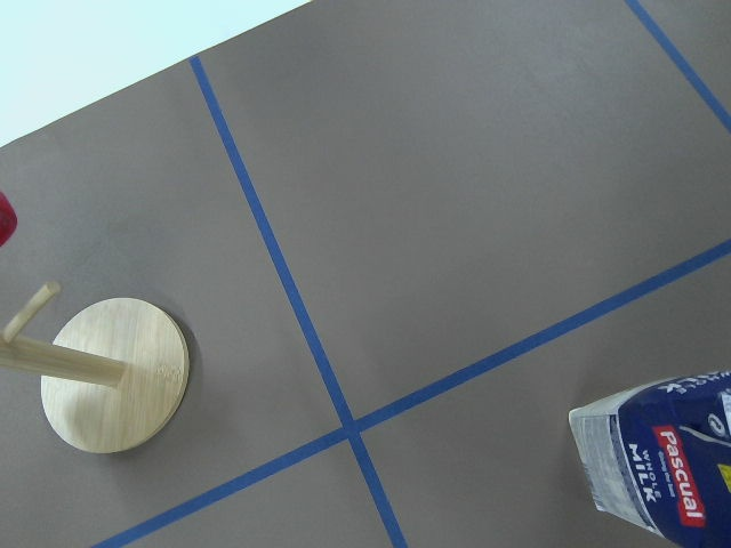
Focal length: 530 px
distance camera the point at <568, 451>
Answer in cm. 39.1 centimetres
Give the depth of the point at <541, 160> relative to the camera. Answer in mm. 459 millimetres
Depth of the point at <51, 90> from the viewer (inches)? 25.1 inches
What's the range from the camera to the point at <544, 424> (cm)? 39.9 centimetres
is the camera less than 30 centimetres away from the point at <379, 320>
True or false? false
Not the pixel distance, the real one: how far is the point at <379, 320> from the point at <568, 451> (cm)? 17.2 centimetres
